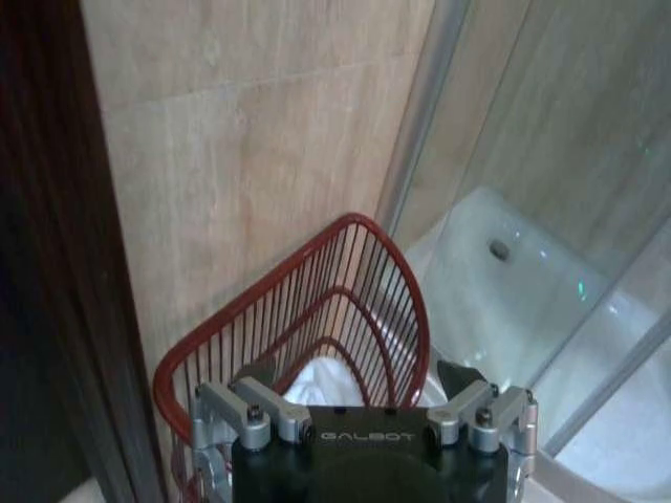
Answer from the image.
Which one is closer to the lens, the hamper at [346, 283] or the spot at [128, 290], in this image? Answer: The spot at [128, 290]
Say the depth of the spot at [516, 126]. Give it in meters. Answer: 0.529 m
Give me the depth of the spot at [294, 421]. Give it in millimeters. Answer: 124 mm
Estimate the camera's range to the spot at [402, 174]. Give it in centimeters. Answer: 64.1 cm
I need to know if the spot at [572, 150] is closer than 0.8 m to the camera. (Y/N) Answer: Y
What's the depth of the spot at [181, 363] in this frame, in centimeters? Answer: 45.1 cm
